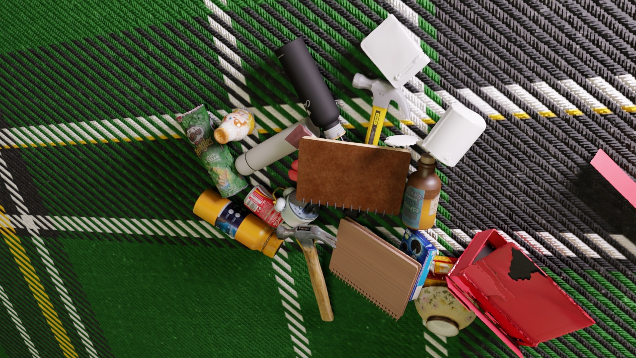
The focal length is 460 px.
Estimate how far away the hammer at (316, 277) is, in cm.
111.2
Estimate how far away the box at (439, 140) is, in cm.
84.7
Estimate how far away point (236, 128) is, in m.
0.973
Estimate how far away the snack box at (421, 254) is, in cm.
100.7
